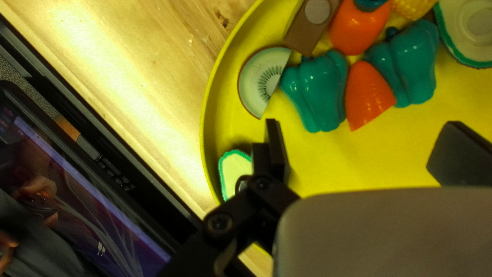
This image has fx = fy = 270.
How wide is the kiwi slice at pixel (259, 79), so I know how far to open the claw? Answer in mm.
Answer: 25
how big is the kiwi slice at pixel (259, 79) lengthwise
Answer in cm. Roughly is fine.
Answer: 4
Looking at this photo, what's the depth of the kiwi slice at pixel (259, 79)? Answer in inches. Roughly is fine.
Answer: 7
